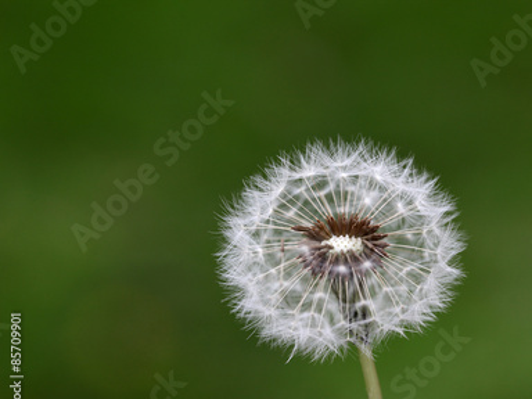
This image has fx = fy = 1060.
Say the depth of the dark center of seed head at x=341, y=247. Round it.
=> Close to 19 centimeters.
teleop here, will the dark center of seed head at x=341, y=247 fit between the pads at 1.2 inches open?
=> Yes.
